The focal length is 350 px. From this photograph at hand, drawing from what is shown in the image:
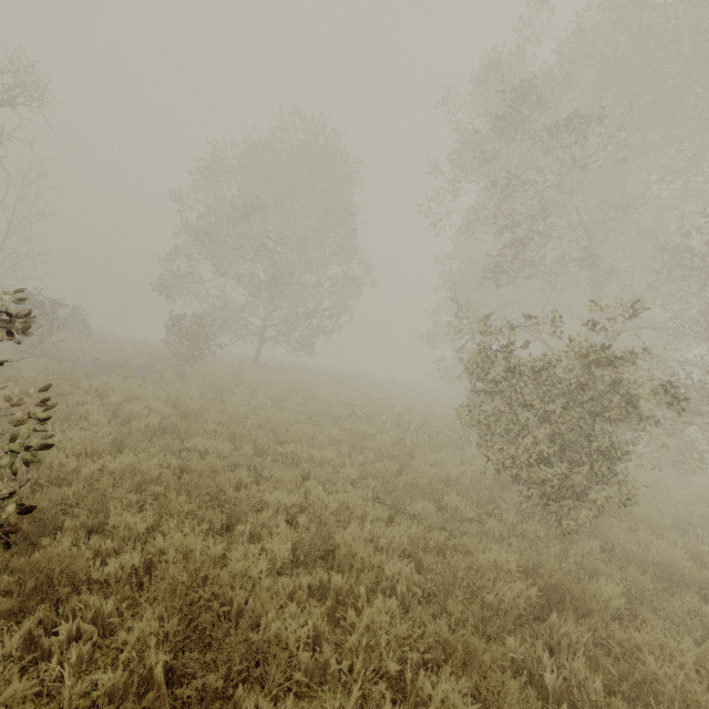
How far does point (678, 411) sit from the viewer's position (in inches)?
203

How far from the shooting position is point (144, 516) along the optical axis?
14.6 ft

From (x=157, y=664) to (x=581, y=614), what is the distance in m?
4.27

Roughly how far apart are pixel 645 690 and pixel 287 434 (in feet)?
22.2

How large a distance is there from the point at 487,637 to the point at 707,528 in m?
6.91

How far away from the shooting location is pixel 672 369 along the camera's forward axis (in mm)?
11328

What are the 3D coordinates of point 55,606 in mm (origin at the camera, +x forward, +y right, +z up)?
(3055, -2573, -2172)

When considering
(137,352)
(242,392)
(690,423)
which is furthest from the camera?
(137,352)

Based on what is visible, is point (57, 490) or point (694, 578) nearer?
point (57, 490)

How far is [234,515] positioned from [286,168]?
64.6 feet

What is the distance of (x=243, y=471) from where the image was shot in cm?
601

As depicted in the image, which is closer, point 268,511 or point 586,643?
point 586,643

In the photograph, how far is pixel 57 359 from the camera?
1595 centimetres

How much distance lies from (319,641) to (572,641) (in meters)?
2.59

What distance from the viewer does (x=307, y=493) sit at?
6.65m

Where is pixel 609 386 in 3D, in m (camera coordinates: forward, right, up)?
(6.13, 4.42, -0.55)

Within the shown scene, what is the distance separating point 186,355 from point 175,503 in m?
15.1

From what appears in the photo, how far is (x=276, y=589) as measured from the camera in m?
3.38

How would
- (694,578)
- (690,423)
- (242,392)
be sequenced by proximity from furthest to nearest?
(242,392) → (690,423) → (694,578)

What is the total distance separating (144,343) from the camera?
2619 cm

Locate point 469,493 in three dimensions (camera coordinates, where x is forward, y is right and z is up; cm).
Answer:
(714, 231, -280)

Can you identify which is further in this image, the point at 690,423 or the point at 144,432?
the point at 690,423

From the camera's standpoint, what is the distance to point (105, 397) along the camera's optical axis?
9.59 metres
